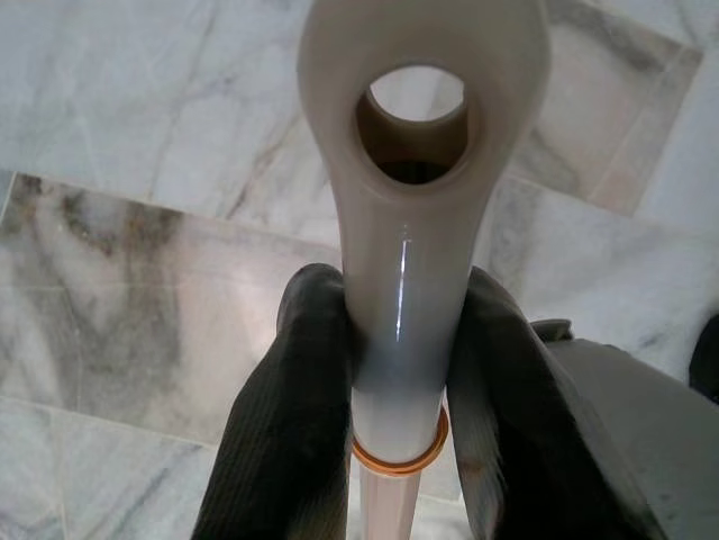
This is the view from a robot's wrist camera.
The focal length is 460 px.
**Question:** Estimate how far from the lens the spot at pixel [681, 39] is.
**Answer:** I'd estimate 61 centimeters.

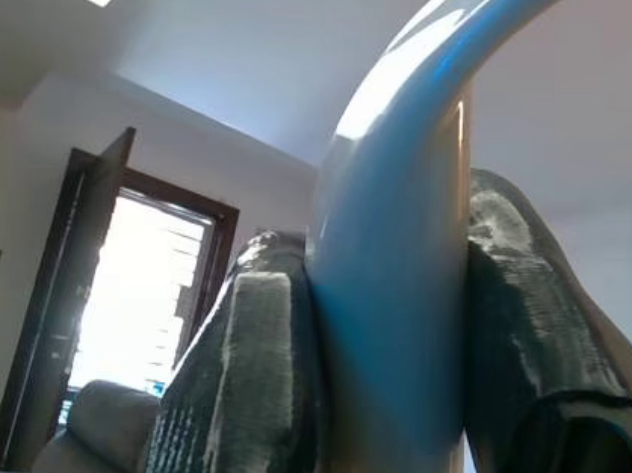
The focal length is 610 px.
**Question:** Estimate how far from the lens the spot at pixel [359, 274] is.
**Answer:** I'd estimate 7 centimeters.

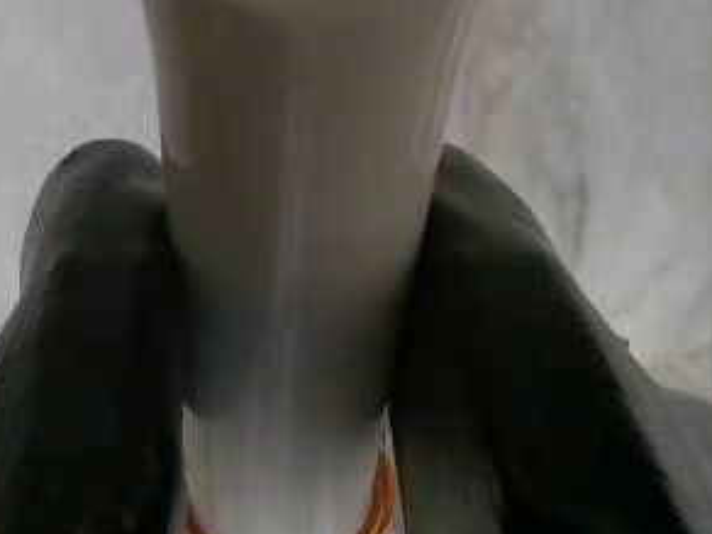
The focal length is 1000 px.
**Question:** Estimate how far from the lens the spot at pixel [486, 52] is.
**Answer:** I'd estimate 64 centimeters.

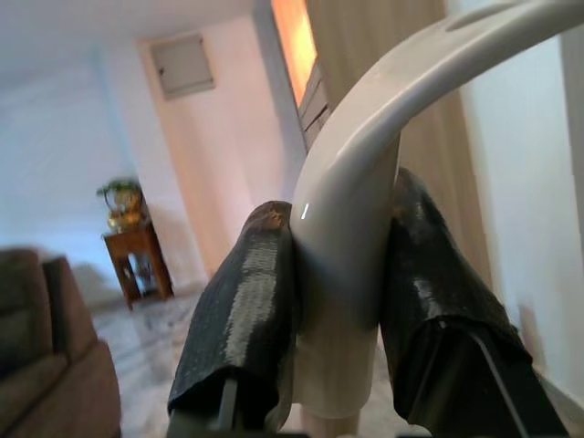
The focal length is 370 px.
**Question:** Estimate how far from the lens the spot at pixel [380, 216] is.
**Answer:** I'd estimate 7 centimeters.

